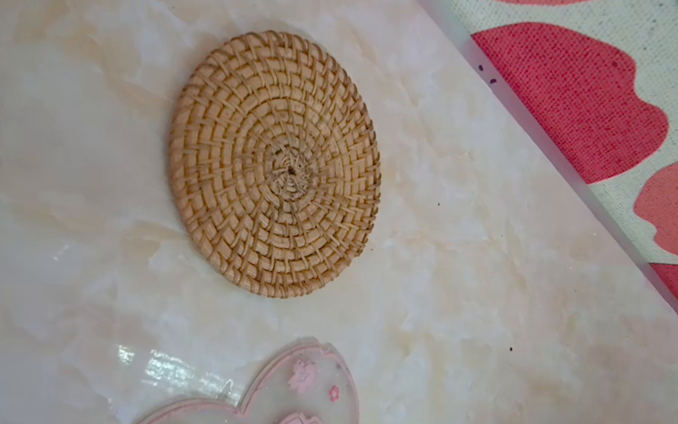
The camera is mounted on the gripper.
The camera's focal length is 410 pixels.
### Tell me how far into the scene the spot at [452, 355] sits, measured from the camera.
approx. 0.254 metres

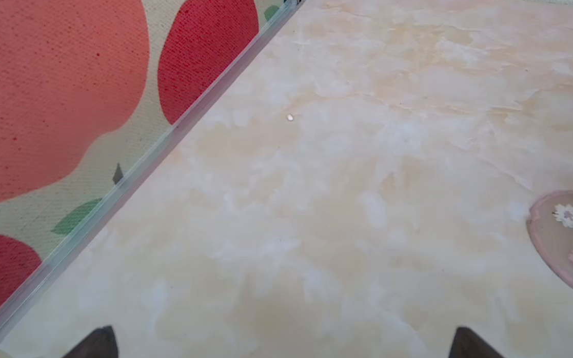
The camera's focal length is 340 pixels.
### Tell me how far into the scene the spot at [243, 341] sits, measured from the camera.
approx. 0.179 metres

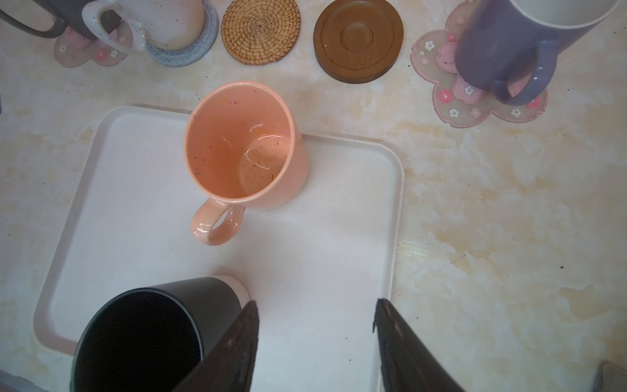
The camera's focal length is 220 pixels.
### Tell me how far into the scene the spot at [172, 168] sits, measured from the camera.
approx. 0.272 metres

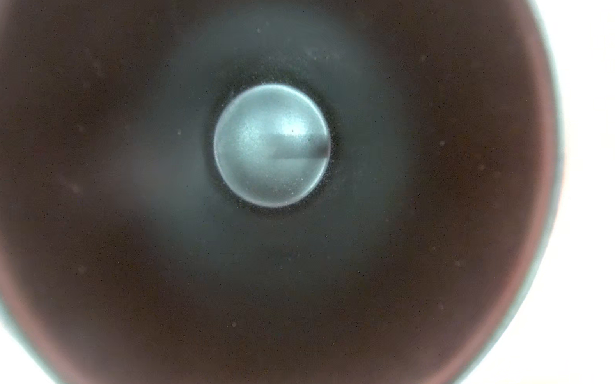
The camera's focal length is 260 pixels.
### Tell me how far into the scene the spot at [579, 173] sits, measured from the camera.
approx. 0.170 metres

